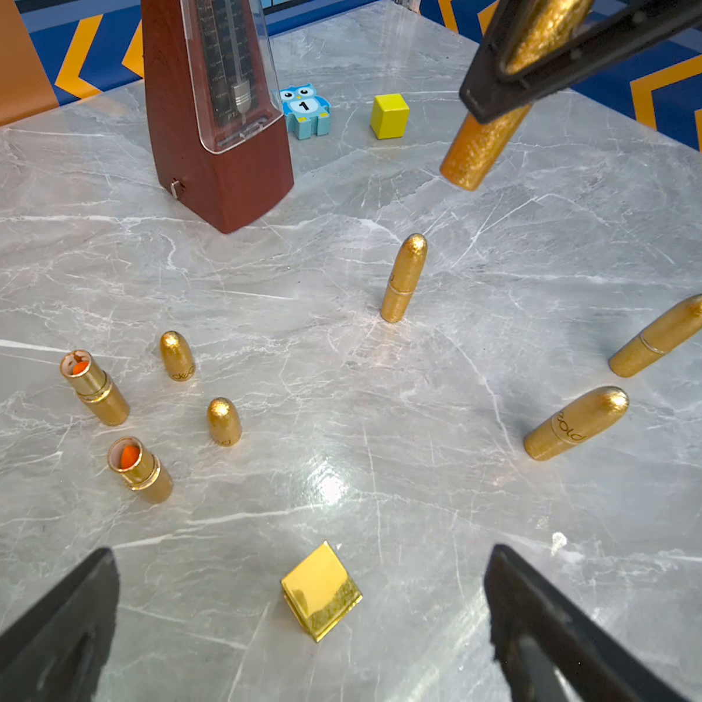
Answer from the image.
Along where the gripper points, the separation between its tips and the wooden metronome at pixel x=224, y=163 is 27 centimetres.
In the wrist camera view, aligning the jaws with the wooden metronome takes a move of 6 centimetres left and 7 centimetres up.
